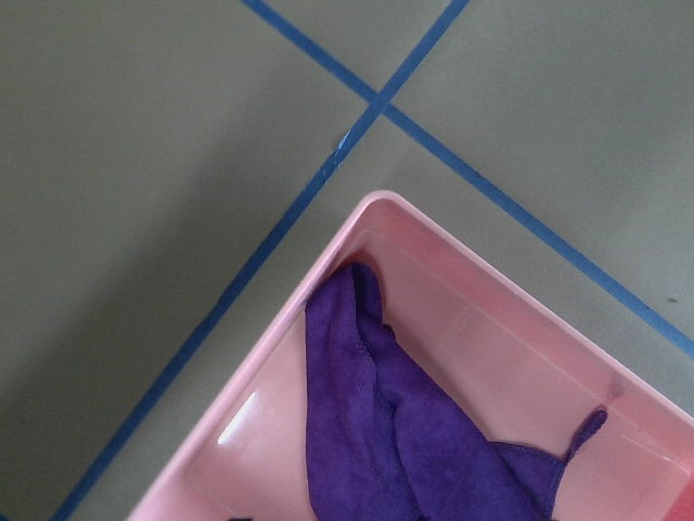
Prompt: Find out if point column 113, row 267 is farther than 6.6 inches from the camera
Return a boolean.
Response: true

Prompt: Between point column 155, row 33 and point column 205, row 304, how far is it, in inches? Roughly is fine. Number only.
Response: 8

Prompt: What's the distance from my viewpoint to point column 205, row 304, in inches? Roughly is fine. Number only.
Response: 14

